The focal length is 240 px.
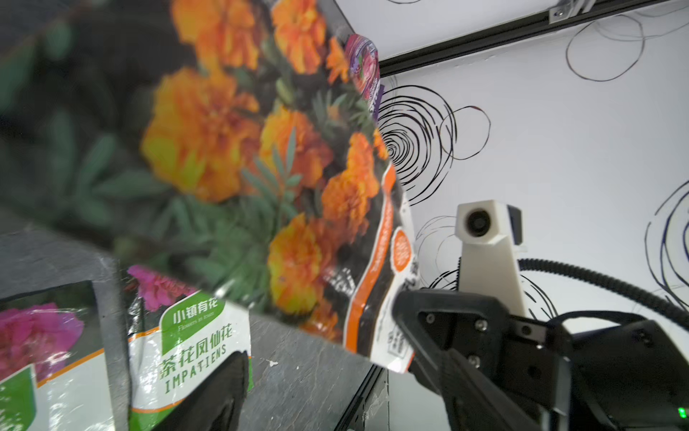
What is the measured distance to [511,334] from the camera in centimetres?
16.2

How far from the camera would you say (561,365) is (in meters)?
0.14

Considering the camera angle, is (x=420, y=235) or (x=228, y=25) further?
(x=420, y=235)

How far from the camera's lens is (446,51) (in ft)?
1.97

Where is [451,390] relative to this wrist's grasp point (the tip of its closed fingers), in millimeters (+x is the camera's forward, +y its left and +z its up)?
(-12, -38, -6)

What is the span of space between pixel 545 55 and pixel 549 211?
1.072 ft

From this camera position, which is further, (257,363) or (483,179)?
(483,179)

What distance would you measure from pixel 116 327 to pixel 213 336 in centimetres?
7.3

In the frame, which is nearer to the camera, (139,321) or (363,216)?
(363,216)

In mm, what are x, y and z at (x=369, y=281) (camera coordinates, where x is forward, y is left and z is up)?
(115, -13, -28)

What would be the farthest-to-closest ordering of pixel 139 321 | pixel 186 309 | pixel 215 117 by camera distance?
pixel 186 309, pixel 139 321, pixel 215 117

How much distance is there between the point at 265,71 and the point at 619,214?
0.72 meters

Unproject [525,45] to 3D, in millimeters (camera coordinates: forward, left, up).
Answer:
(552, -422, 371)

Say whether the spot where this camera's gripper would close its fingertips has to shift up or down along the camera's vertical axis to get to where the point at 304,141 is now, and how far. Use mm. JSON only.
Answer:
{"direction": "up", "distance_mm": 76}

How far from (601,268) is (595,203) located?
0.417 ft

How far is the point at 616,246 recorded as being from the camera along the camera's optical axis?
0.49 m

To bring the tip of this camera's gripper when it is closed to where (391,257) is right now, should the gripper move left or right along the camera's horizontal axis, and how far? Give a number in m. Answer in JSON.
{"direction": "right", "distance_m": 0.026}

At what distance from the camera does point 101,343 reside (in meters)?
0.15

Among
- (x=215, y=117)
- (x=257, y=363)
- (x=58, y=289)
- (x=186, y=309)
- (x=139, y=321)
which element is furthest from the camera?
(x=257, y=363)

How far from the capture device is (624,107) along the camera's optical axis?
48.6 centimetres

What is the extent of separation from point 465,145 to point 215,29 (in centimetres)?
65.9

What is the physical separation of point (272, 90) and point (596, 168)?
70.4cm

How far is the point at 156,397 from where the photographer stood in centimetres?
17.2

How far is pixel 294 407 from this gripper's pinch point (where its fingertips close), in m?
0.30

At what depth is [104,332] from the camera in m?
0.15

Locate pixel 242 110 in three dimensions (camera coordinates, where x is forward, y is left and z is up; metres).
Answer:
(0.067, 0.028, 0.028)

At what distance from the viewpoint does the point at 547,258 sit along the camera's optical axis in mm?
541
